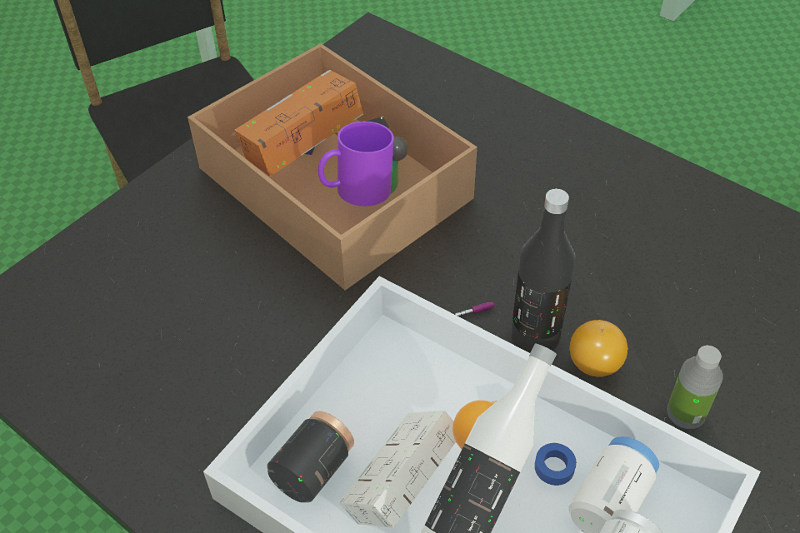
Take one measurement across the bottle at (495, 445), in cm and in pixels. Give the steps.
True size: about 7.4 cm
Edges: (470, 433), (525, 460)
Size in pixels = sqrt((525 - 470)^2 + (460 - 433)^2) = 61 px
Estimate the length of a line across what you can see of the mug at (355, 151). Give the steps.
True size: about 13.7 cm
Edges: (352, 204), (357, 121)
Size in pixels = sqrt((357 - 352)^2 + (204 - 121)^2) = 83 px
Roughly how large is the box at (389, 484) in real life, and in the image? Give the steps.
True size: about 18.5 cm
Edges: (359, 524), (446, 412)
Size in pixels = sqrt((446 - 359)^2 + (524 - 412)^2) = 142 px
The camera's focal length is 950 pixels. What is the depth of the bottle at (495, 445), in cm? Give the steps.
Distance = focal length * true size / size in pixels = 950 * 7.4 / 61 = 115.2 cm
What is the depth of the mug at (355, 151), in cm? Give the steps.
Distance = focal length * true size / size in pixels = 950 * 13.7 / 83 = 156.8 cm
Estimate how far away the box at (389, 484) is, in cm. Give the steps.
Distance = focal length * true size / size in pixels = 950 * 18.5 / 142 = 123.8 cm
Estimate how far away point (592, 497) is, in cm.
119.9
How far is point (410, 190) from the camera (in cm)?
150.4
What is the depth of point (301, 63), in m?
1.743
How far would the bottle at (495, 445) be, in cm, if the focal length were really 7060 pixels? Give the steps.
Distance = focal length * true size / size in pixels = 7060 * 7.4 / 61 = 856.5 cm
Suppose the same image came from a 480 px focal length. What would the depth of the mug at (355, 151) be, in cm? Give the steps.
Distance = focal length * true size / size in pixels = 480 * 13.7 / 83 = 79.2 cm
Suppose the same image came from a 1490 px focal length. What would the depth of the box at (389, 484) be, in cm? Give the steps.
Distance = focal length * true size / size in pixels = 1490 * 18.5 / 142 = 194.1 cm
